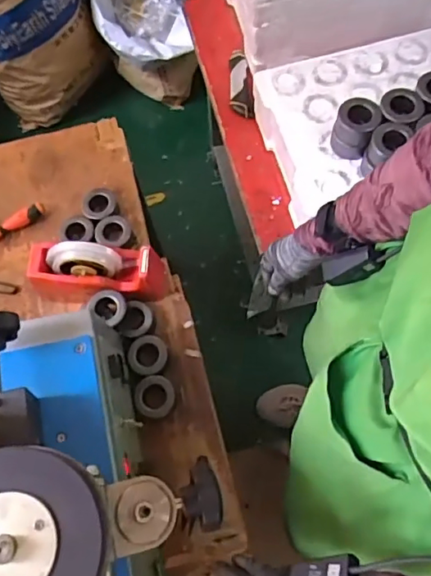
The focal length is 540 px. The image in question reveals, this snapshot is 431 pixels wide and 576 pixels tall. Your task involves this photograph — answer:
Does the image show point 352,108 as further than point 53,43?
No

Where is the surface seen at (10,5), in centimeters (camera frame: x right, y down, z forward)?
(-56.0, -76.9, 139.6)

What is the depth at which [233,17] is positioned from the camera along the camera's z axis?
1.028 m

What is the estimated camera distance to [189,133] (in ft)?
5.672

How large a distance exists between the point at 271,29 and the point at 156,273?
17.30 inches

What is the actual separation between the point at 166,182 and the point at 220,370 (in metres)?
0.629

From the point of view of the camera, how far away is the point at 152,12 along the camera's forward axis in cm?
164.1

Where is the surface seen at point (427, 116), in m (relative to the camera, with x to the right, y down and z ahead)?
(0.298, -0.242, 0.737)

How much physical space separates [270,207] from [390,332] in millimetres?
488

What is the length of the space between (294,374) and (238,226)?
41.7 centimetres

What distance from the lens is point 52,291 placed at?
889 mm

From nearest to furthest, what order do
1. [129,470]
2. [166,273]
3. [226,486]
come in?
[129,470] < [226,486] < [166,273]

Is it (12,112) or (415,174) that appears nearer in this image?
(415,174)

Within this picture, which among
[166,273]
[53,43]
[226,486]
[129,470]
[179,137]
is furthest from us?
[179,137]

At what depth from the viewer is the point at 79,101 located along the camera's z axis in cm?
172.7

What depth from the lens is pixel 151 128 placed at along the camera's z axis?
1737mm

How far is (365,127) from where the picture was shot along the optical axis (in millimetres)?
735

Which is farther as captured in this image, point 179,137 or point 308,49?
point 179,137

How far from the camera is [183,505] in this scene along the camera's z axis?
0.573 m

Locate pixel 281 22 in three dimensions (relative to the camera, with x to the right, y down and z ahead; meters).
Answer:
(0.108, -0.433, 0.842)

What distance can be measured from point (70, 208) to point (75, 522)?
2.218 ft

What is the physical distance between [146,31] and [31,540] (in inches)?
64.20

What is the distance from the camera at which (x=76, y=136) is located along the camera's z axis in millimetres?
1001
